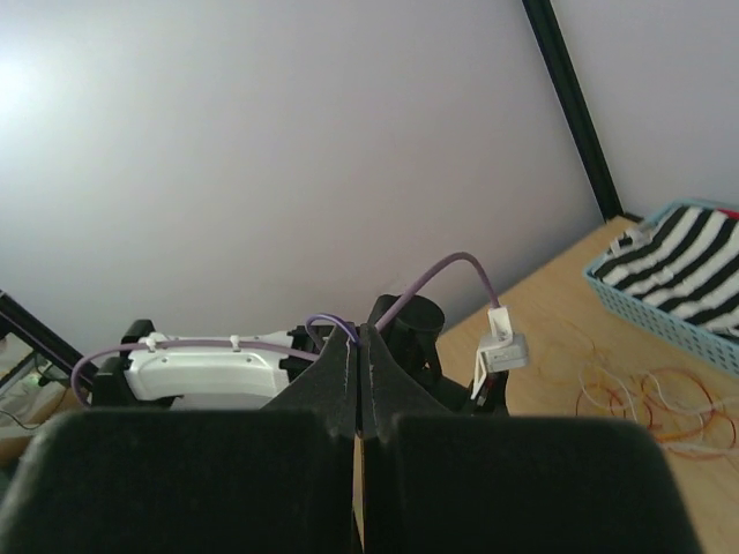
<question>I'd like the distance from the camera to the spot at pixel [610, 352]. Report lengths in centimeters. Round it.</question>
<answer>Around 68 centimeters.</answer>
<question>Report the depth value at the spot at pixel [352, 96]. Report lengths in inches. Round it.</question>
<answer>Around 29 inches.</answer>
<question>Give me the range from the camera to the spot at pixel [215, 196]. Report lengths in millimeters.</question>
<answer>Around 748 millimeters.</answer>
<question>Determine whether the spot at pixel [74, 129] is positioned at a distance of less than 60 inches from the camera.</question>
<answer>Yes.</answer>
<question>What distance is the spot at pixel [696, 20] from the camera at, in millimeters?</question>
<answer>Around 529 millimeters.</answer>
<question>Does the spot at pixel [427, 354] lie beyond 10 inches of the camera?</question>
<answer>Yes.</answer>
